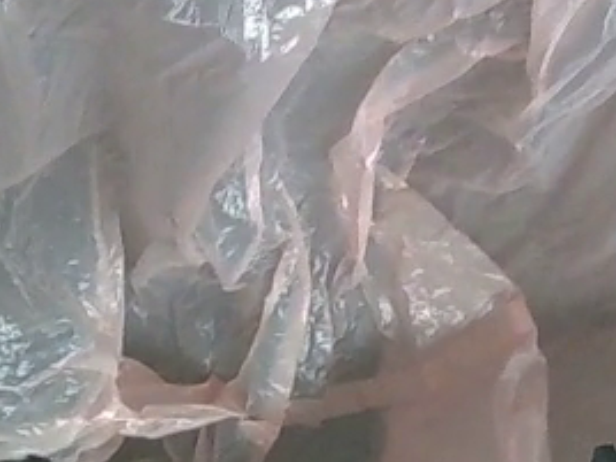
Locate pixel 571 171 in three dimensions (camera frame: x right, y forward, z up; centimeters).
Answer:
(6.0, 20.5, 1.4)

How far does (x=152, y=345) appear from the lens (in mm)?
255

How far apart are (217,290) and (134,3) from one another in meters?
0.114

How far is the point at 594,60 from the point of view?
0.553ft

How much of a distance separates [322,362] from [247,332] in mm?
25

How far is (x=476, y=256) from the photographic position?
0.800ft

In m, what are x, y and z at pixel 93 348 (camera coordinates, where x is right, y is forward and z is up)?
(-0.051, 0.218, -0.028)

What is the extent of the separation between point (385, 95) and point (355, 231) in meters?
0.044

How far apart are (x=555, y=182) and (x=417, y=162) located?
0.115ft

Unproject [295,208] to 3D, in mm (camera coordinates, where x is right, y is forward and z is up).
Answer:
(-3, 222, 6)

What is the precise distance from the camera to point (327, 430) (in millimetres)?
275

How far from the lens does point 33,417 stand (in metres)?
0.215

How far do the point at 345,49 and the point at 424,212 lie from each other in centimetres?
6.9

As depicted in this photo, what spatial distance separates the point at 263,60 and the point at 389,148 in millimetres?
80

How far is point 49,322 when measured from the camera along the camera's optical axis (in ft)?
0.686

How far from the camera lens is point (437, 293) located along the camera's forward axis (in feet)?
0.804

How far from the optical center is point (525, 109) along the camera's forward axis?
0.190 m

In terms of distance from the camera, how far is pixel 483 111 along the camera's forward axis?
20.3 cm
